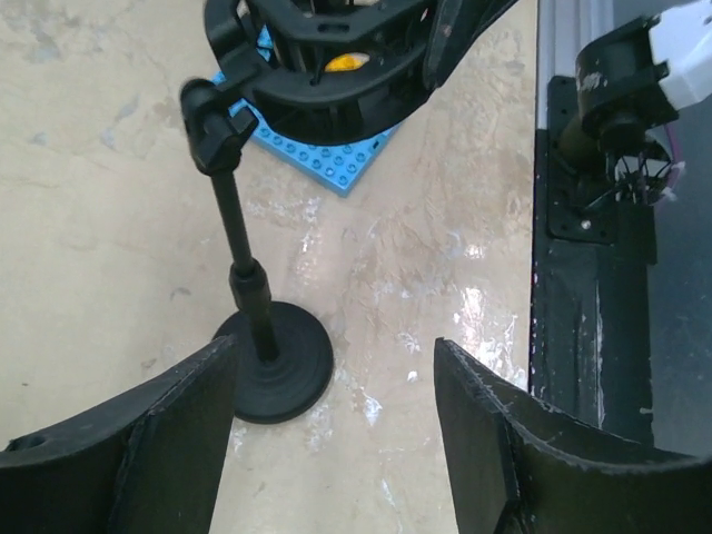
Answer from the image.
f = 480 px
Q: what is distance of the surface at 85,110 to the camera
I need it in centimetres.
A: About 51.3 centimetres.
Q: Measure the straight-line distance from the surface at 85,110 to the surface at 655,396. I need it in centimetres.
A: It comes to 64.1 centimetres.
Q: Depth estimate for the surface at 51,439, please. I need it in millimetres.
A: I'd estimate 75 millimetres.
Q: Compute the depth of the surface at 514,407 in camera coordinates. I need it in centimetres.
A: It's 9.0 centimetres away.
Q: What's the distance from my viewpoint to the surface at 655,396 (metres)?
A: About 0.432 metres from the camera.
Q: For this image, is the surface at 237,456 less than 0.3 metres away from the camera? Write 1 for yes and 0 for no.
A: 0
